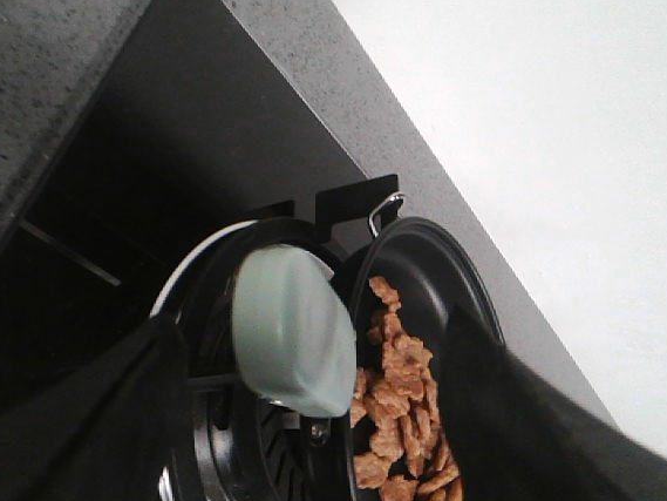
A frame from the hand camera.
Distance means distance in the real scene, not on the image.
What distance separates point column 100, row 187 from point column 642, row 474?
20.6 centimetres
What distance separates point column 213, row 7 from point column 472, row 127?
25.2 centimetres
What distance separates point column 351, row 31 from point column 621, row 193?
27.3 centimetres
which one closer to camera, point column 642, row 474 or point column 472, row 127?
Point column 642, row 474
Depth to point column 621, row 193, please.
50.0 centimetres
